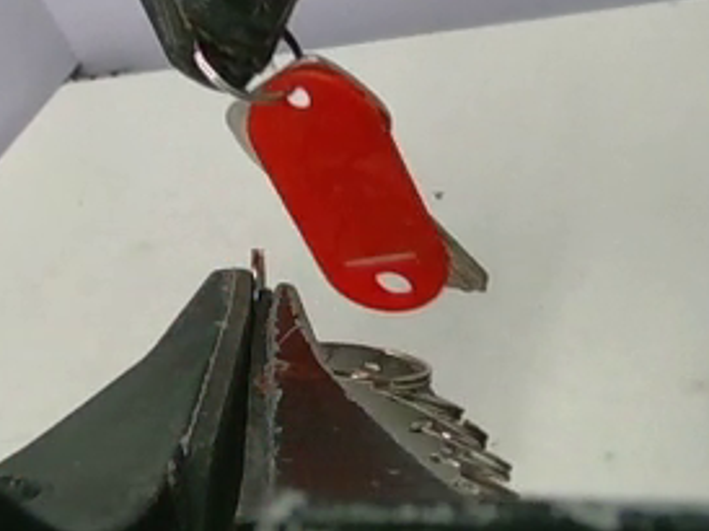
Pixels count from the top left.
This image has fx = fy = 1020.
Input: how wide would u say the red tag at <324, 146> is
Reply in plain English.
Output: It's about 0.8 in across.
